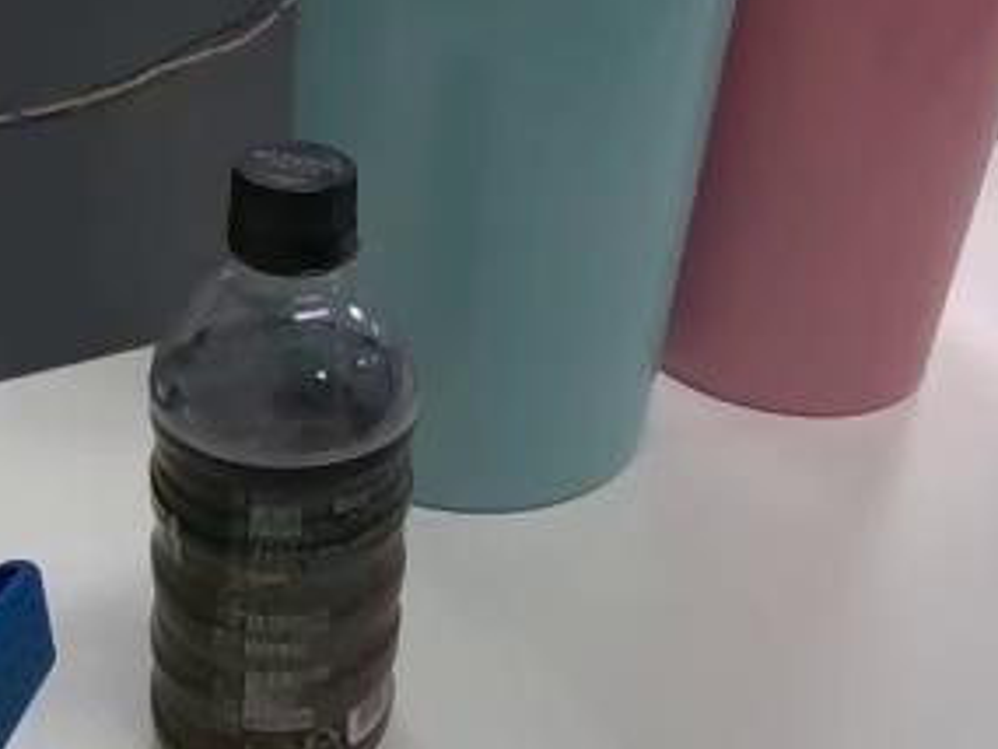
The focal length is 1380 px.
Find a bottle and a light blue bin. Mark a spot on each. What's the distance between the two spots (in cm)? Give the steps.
Bottle: pixel (281, 481), depth: about 32.8 cm
Light blue bin: pixel (527, 82), depth: about 43.0 cm
Gap in the image plane: about 11.8 cm
Depth gap = 43.0 - 32.8 = 10.2 cm
Distance = sqrt(gap in the image plane^2 + depth gap^2) = sqrt(11.8^2 + 10.2^2) = 15.6 cm
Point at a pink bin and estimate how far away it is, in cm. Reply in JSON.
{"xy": [877, 43], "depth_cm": 51.9}
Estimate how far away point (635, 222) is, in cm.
47.3
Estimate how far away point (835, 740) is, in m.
0.424
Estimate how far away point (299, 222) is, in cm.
31.9
